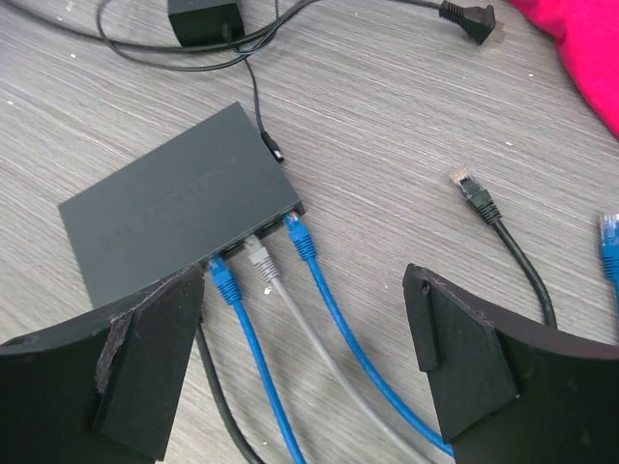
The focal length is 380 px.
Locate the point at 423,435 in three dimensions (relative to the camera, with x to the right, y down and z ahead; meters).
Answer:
(0.067, 0.122, 0.225)

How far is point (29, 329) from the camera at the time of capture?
0.919ft

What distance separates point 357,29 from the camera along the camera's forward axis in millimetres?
327

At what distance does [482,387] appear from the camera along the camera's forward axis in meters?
0.085

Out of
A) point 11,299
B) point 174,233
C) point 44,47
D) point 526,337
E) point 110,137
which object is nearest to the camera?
point 526,337

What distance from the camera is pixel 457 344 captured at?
0.325 ft

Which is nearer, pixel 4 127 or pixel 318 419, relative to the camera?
pixel 318 419

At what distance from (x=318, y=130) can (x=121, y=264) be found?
17.6 cm

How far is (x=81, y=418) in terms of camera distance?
71mm

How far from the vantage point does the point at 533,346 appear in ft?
0.228

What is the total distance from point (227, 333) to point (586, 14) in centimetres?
33.6

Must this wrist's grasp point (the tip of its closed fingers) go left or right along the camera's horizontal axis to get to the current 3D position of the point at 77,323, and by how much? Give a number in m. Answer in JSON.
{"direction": "left", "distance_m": 0.051}

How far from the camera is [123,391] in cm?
8.7

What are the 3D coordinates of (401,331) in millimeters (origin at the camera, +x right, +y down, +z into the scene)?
(59, 65, 246)

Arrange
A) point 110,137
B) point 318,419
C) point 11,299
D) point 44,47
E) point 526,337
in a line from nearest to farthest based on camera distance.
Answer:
1. point 526,337
2. point 318,419
3. point 11,299
4. point 110,137
5. point 44,47

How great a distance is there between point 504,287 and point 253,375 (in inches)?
6.86

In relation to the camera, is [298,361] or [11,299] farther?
[11,299]

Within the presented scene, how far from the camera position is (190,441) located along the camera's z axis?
24.2 cm

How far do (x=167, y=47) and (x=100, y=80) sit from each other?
0.071 metres

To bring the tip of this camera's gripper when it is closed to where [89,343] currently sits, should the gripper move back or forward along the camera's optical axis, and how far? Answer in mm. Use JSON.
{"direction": "back", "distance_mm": 76}

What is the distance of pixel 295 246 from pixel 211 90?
0.550ft

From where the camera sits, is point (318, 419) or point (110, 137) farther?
point (110, 137)

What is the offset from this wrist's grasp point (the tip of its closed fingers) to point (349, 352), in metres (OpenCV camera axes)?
(0.028, 0.061, 0.097)

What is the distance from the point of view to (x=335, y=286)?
0.261m

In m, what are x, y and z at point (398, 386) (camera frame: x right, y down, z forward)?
(0.055, 0.097, 0.236)

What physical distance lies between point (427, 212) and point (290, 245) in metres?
0.100

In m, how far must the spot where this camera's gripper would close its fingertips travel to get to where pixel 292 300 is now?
0.105
